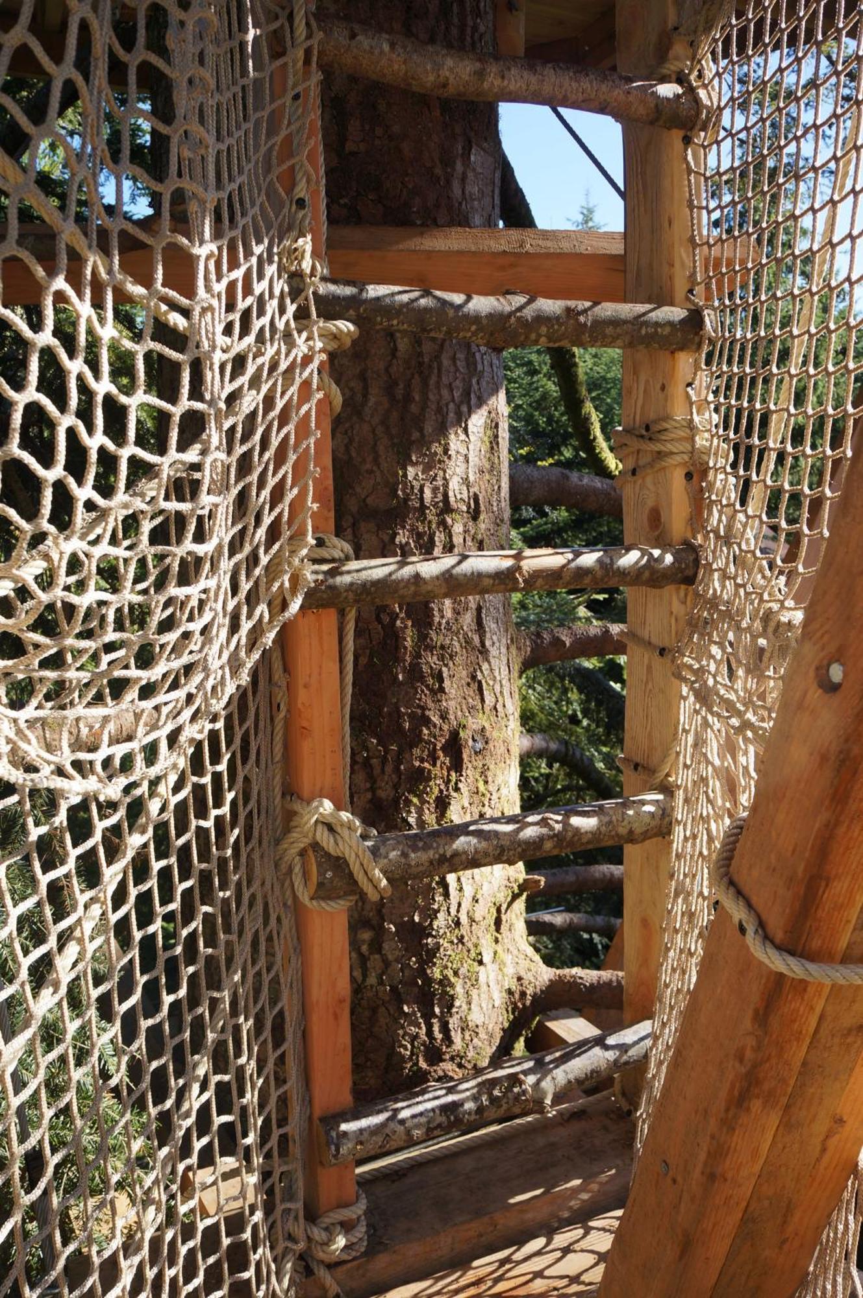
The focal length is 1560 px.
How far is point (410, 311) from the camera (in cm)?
216.2
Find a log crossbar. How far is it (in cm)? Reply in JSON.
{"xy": [510, 318], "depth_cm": 223.7}
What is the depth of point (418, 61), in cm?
217.8
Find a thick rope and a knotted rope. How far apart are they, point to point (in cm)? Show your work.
Thick rope: pixel (339, 553), depth: about 215.0 cm
Knotted rope: pixel (333, 842), depth: about 215.1 cm
Offset across the image: about 39.9 cm
Depth offset = 215.1 - 215.0 = 0.1 cm
Total distance = sqrt(offset across the image^2 + depth offset^2) = sqrt(39.9^2 + 0.1^2) = 39.9 cm
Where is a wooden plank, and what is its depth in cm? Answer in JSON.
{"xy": [321, 781], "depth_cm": 218.9}
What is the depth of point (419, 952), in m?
2.868
